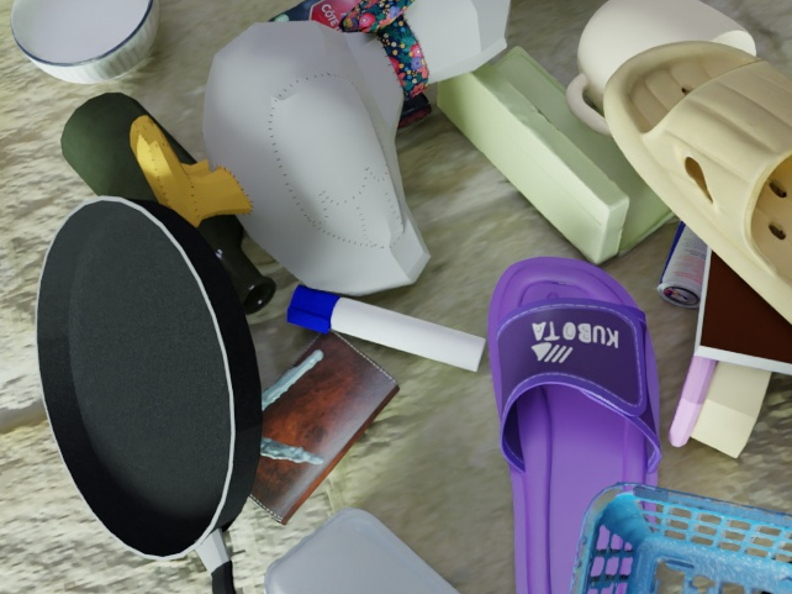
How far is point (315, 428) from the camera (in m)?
0.753
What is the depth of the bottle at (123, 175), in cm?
82.2
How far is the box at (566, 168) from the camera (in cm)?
78.9
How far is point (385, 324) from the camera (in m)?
0.756
